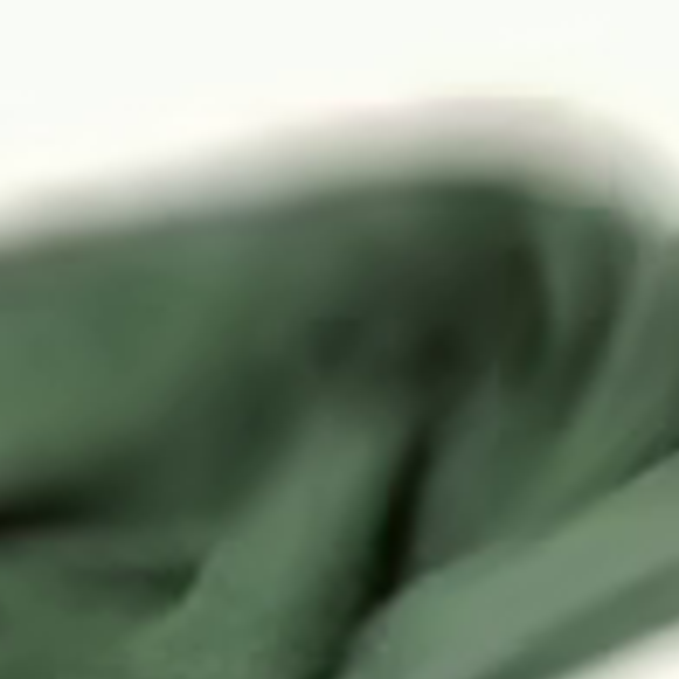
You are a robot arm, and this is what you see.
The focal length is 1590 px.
Q1. the spot at (135, 58) further than 70 centimeters from cam
Write 1 for yes and 0 for no.
A1. 0

Q2. Camera distance of the spot at (135, 107)?
A2. It's 46.5 centimeters away.

Q3. distance from camera to the spot at (599, 169)?
A3. Depth: 37.8 centimeters.

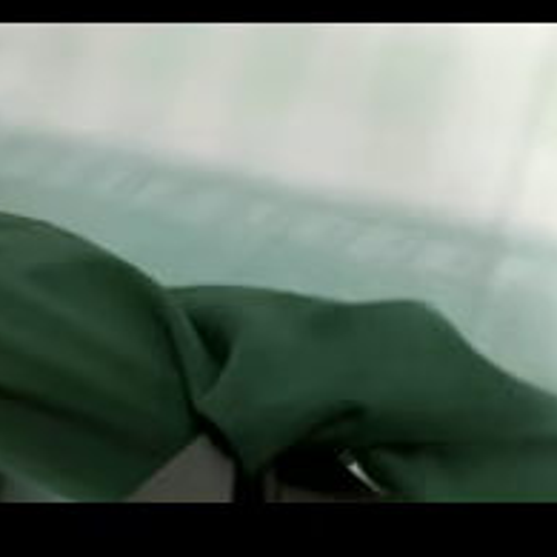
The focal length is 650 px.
Q4. the spot at (358, 481) further than 30 centimeters from cam
Write 1 for yes and 0 for no.
A4. 0

Q5. Camera distance of the spot at (338, 87)?
A5. It's 36.0 centimeters away.

Q6. distance from camera to the spot at (321, 281)?
A6. Depth: 36.3 centimeters.

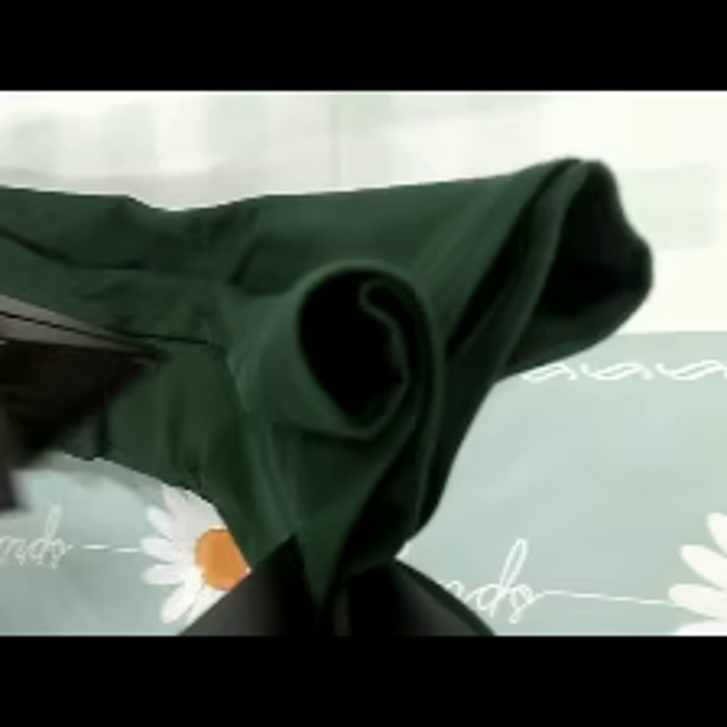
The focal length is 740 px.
Q7. the spot at (274, 170) further than 90 centimeters from cam
Write 1 for yes and 0 for no.
A7. 0

Q8. Camera distance of the spot at (485, 602)?
A8. It's 41.3 centimeters away.

Q9. distance from camera to the spot at (657, 439)?
A9. Depth: 37.8 centimeters.

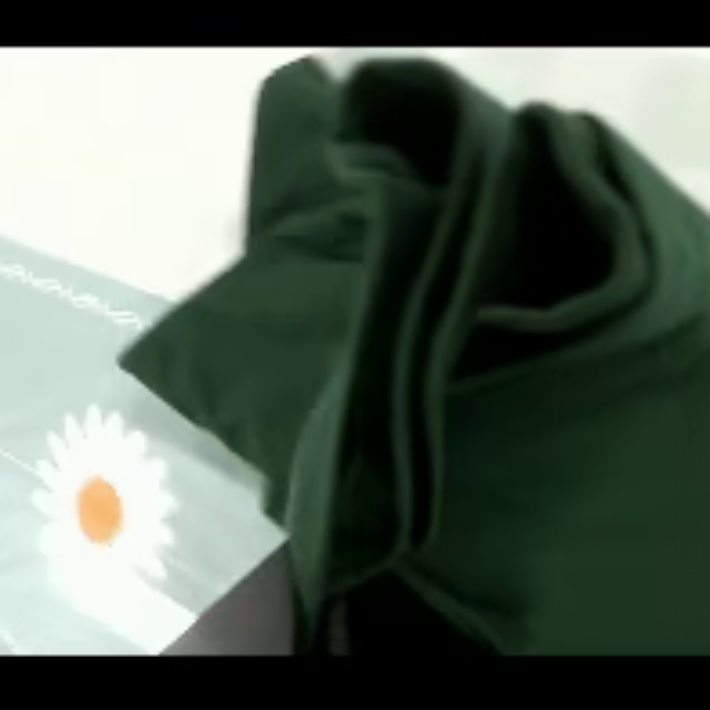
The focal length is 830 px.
Q10. the spot at (5, 389) further than 30 centimeters from cam
Write 1 for yes and 0 for no.
A10. 1

Q11. Camera distance of the spot at (143, 566)?
A11. It's 47.5 centimeters away.

Q12. distance from camera to the spot at (85, 592)?
A12. Depth: 50.3 centimeters.

